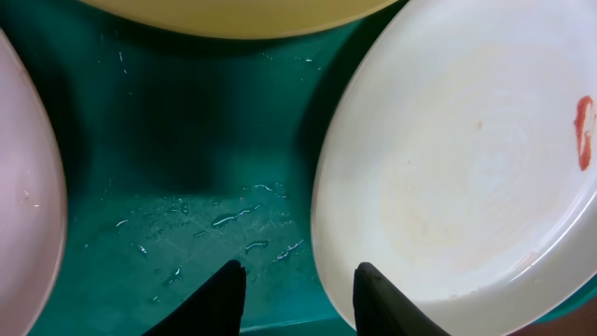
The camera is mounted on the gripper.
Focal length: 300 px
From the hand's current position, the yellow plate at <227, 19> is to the left.
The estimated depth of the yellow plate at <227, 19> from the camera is 0.09 m.
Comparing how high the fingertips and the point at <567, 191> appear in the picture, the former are lower.
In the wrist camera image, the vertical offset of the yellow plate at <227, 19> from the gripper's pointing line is 0.07 m up.
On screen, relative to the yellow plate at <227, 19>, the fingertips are lower.
